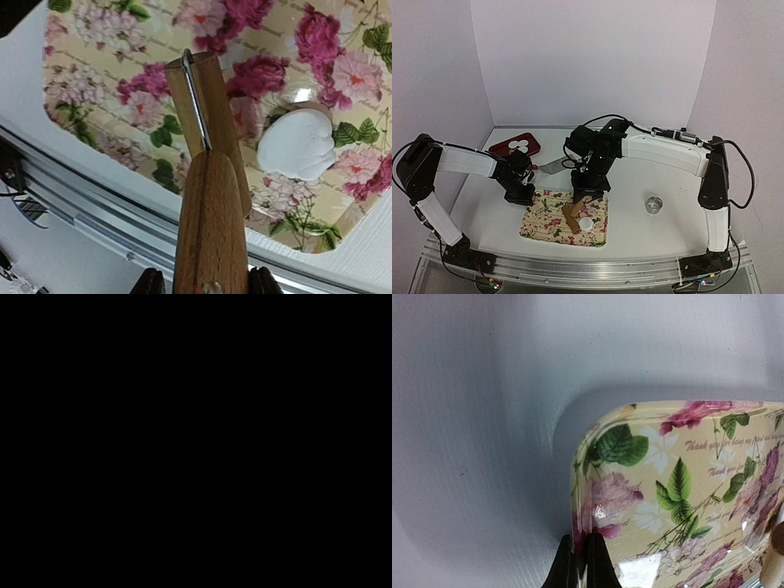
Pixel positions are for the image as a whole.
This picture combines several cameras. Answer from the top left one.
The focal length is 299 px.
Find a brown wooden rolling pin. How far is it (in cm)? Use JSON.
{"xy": [222, 122], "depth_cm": 15.6}
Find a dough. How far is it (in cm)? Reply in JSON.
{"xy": [297, 144], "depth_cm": 19.8}
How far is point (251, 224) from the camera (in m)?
0.249
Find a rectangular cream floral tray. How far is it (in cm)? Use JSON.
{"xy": [114, 34], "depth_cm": 21.6}
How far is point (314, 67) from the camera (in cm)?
17.7
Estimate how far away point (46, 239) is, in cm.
41.1
